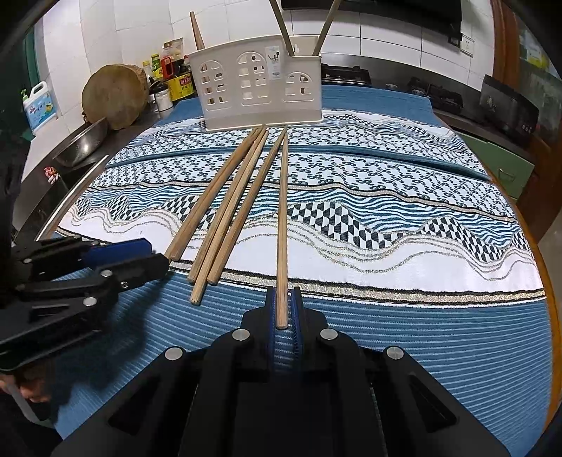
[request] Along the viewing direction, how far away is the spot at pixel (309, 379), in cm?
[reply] around 6.1 cm
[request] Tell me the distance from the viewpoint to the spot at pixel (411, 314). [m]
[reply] around 0.112 m
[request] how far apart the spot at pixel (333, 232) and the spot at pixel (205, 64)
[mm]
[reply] around 293 mm
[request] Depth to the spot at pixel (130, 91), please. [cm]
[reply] around 50.0 cm
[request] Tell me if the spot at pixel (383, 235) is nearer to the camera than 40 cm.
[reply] yes
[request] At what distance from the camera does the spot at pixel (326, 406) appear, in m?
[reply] around 0.087 m
